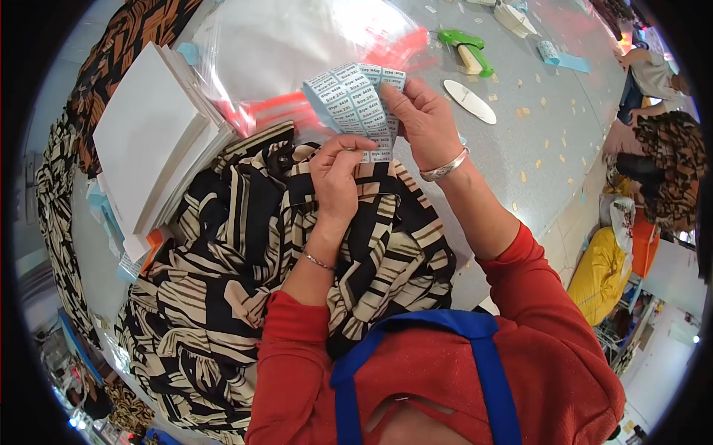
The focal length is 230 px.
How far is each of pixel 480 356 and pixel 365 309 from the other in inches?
6.29

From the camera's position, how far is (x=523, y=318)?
0.601 ft

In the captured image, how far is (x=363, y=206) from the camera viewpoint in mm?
307

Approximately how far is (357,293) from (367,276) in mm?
26

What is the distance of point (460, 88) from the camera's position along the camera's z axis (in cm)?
34.4

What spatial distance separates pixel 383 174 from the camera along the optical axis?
305mm

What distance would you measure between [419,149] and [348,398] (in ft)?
0.89

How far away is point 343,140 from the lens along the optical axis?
9.78 inches

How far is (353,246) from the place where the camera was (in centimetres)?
30.1

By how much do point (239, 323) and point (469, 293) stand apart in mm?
431

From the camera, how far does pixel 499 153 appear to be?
37.8 centimetres

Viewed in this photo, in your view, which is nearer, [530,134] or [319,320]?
[319,320]

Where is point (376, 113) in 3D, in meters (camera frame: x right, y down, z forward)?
(0.013, -0.120, 0.221)

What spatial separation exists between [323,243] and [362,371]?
0.16 meters

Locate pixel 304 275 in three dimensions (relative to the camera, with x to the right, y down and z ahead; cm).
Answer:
(-7.8, 6.4, 28.8)

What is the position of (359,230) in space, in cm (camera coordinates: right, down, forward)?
(-0.6, 0.5, 30.0)

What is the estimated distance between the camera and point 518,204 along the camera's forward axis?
40.2 centimetres

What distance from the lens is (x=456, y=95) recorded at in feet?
1.14

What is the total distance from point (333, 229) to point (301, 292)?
0.10 meters
